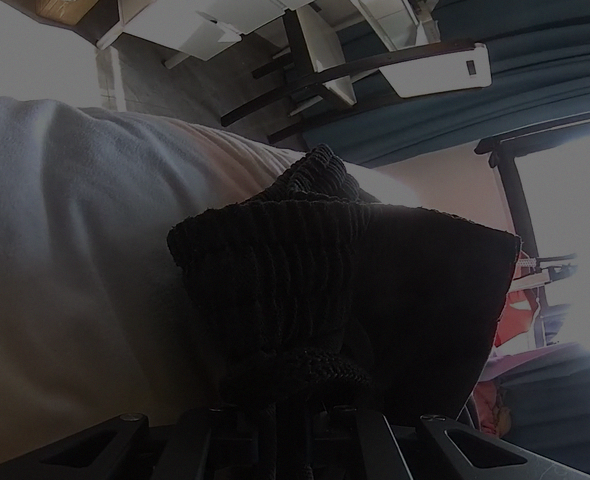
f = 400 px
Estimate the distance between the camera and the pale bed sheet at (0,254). around 11 cm
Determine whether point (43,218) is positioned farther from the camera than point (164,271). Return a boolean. false
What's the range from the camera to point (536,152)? around 170 cm
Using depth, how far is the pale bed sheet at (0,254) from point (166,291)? around 8 cm
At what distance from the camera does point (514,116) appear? around 157 cm
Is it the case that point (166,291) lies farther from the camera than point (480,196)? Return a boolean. false
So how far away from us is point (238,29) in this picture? around 113 cm
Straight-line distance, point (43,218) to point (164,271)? around 6 cm
